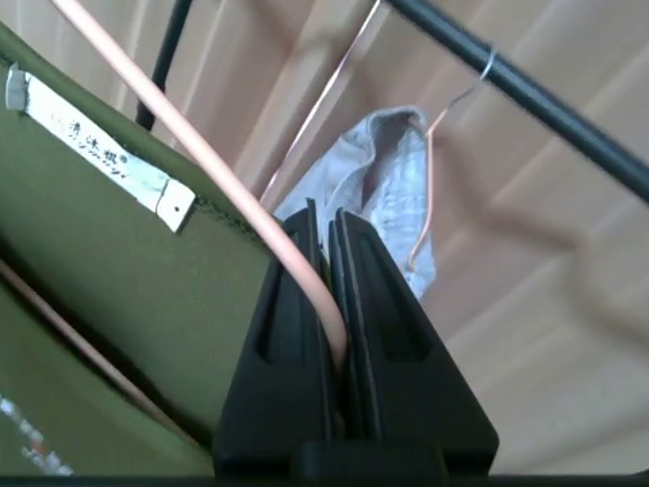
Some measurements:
nearer the camera? the point at <383, 186> or the point at <431, 95> The point at <383, 186>.
From the camera, how far is the point at <357, 37>? 58.8cm.
Depth of the point at <256, 58> from the viewer? 65.2cm.
I'm trying to figure out if the point at <390, 207> or the point at <579, 37> is closer to the camera. Which? The point at <390, 207>.
What depth does the camera see the point at <231, 80> at? 68.2cm.
